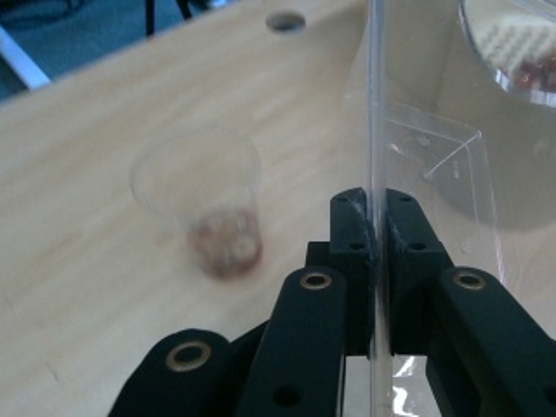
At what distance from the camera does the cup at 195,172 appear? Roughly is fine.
13 in.

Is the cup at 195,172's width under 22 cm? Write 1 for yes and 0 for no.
1

